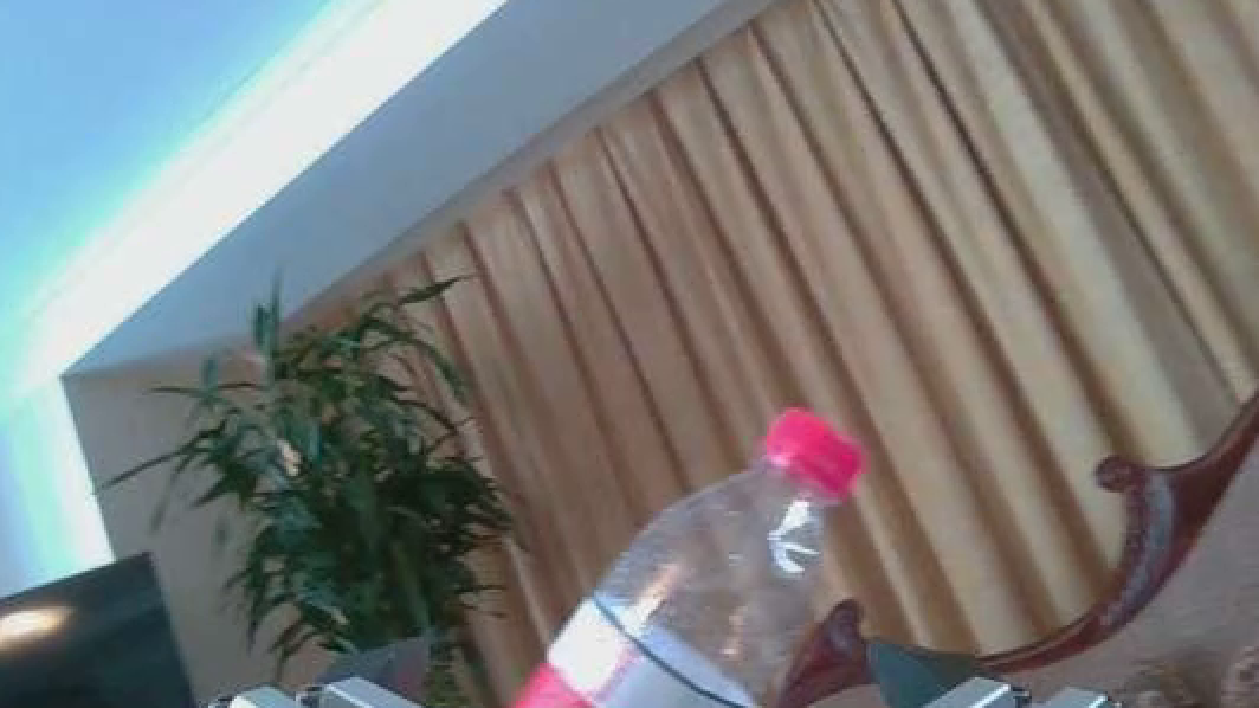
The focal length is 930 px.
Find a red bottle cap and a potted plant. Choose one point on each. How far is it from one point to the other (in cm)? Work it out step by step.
Red bottle cap: at (801, 446), depth ≈ 29.1 cm
Potted plant: at (349, 481), depth ≈ 218.2 cm
Offset in the image plane ≈ 67.1 cm
Depth offset = 218.2 - 29.1 = 189.1 cm
Straight-line distance = sqrt(offset in the image plane^2 + depth offset^2) = sqrt(67.1^2 + 189.1^2) = 200.7 cm
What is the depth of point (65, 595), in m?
2.283
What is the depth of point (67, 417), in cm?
263.6
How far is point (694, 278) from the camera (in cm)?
251.8
